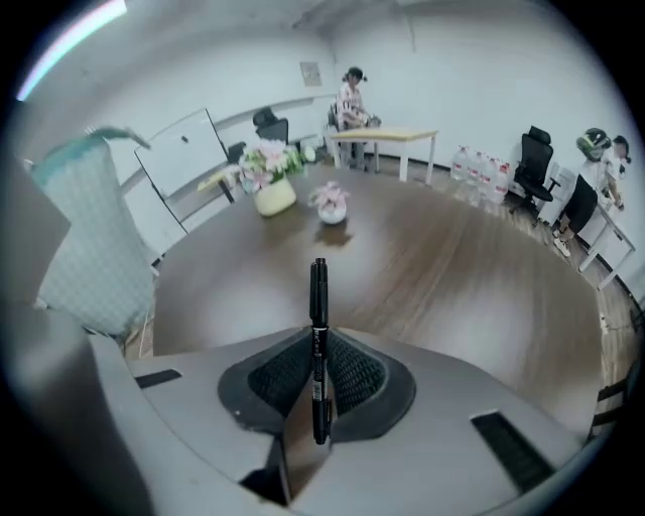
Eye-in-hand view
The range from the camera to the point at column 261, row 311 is 232 millimetres.
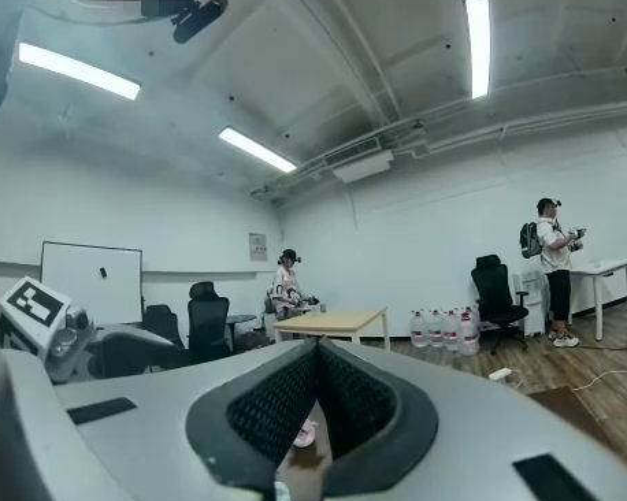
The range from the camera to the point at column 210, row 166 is 3197 millimetres.
